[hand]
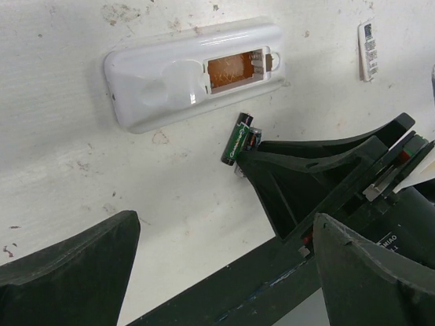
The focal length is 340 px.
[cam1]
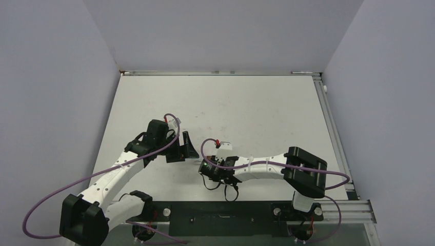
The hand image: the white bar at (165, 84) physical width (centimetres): 4.8
